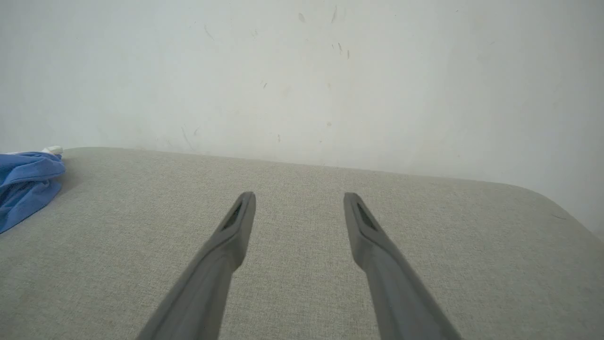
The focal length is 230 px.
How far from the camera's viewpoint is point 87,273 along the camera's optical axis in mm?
237

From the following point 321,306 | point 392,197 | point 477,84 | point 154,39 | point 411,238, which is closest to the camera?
point 321,306

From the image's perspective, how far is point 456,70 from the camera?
44.8 centimetres

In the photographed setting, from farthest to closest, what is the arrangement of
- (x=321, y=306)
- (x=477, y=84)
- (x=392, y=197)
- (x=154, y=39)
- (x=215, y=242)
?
(x=154, y=39) → (x=477, y=84) → (x=392, y=197) → (x=321, y=306) → (x=215, y=242)

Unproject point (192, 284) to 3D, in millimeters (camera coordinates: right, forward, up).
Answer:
(-31, 67, -33)

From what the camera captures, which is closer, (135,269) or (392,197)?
(135,269)

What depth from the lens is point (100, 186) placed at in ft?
1.218

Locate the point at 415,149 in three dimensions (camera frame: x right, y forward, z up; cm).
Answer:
(27.4, 55.1, 4.6)

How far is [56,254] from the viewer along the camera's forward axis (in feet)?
0.834

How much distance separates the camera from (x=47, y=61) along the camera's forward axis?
58.4cm

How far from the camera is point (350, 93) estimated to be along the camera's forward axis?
0.507 meters

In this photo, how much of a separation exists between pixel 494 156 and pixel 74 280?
0.753 metres

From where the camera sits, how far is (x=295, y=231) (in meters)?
0.293

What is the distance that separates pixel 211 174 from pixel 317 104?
0.913 ft

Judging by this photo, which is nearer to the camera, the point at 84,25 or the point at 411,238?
the point at 411,238

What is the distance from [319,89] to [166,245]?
41.1cm

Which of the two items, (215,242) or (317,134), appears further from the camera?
(317,134)

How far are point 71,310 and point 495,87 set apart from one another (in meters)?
0.714

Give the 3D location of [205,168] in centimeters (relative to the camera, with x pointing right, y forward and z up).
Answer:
(-17.6, 43.8, 0.2)

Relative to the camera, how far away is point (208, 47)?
506 mm

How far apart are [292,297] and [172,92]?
56.4 cm

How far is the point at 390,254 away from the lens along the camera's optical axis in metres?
0.072

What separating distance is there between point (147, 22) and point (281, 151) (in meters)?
0.413
